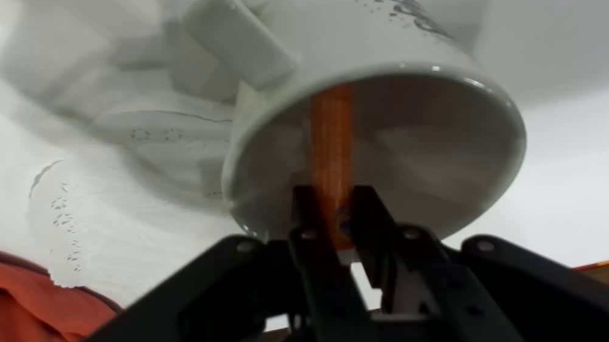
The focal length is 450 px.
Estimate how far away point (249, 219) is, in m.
0.160
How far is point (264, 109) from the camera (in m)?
0.119
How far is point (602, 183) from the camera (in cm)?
28.8
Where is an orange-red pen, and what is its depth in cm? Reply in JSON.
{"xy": [332, 136], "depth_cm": 16.1}
